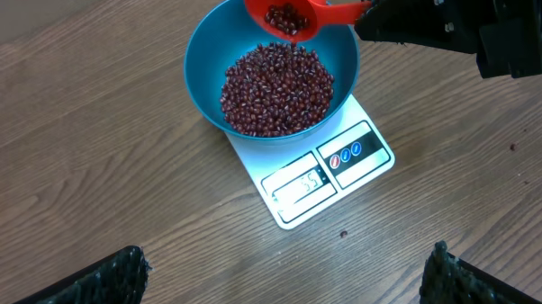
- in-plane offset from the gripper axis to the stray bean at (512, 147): Right: 26.4 cm / down: 6.5 cm.
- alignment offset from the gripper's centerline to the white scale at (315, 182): Right: 2.9 cm / down: 9.3 cm.
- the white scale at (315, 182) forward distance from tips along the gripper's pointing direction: 21.0 cm.
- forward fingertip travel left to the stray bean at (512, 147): 24.4 cm.
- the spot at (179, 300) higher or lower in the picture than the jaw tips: Lower.
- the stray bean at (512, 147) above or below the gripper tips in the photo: Above.
